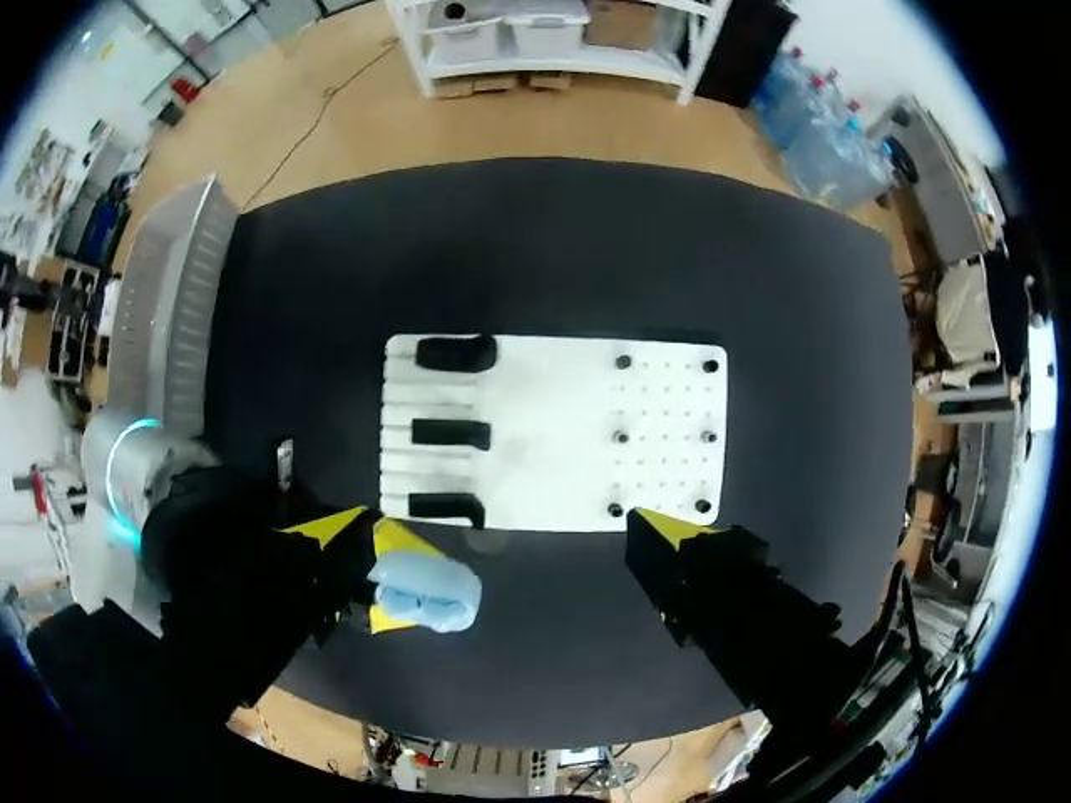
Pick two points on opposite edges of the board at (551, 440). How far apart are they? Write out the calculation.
Actual span ≈ 15.9 cm
Edges: (549, 531), (555, 337)
Apparent span = √((555 - 549)² + (531 - 337)²) = 194 px
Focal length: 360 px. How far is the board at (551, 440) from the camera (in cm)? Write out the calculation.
Depth = focal length × actual span / apparent span = 360 × 15.9 / 194 = 29.5 cm
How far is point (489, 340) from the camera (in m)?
0.255
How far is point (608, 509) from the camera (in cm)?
26.9
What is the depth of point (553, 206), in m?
0.298
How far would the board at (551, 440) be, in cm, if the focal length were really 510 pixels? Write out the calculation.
Depth = focal length × actual span / apparent span = 510 × 15.9 / 194 = 41.8 cm
